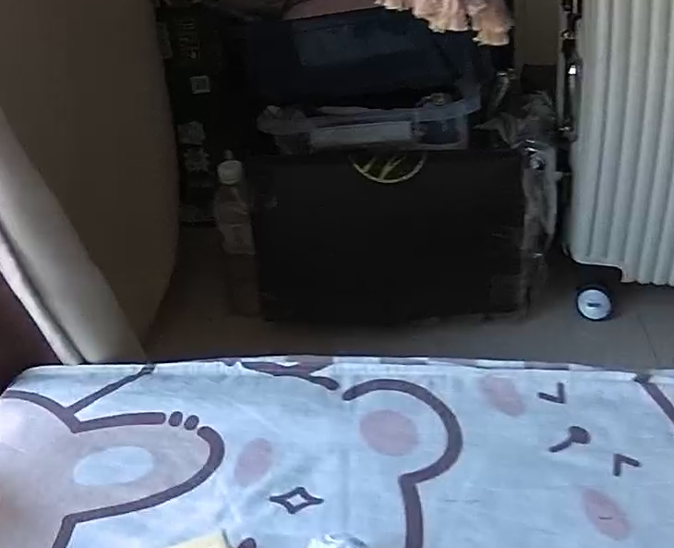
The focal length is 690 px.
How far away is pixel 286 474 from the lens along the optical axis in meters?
0.486

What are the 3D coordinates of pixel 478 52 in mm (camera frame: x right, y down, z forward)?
(191, -303, 883)

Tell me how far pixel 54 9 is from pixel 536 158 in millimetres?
577

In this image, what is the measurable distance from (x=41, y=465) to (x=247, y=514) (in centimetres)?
18.9

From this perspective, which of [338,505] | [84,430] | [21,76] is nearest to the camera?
[338,505]

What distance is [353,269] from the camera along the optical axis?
2.854 ft

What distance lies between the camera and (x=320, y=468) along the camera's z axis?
1.605 feet

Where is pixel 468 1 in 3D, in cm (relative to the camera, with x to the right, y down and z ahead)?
(7.9, -16.4, 38.3)

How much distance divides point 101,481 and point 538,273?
2.042ft

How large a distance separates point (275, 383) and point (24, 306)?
0.771 feet

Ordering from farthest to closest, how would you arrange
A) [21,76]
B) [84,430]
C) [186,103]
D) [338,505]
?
[186,103] > [84,430] > [21,76] > [338,505]

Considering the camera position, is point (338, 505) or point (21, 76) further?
point (21, 76)

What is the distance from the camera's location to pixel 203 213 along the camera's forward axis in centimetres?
106.5

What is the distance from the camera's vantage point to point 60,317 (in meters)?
0.572

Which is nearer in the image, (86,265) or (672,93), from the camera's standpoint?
(86,265)

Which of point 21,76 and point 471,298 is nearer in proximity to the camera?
point 21,76

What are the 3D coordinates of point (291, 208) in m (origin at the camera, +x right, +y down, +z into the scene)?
(-0.055, -0.082, 0.852)

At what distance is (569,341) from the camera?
0.889m

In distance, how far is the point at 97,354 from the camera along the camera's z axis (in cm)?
61.4

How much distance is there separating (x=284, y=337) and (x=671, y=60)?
0.615 metres

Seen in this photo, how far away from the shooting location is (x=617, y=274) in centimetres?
91.4

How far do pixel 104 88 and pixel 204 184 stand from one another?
41.0 centimetres

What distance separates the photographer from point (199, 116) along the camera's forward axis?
44.07 inches
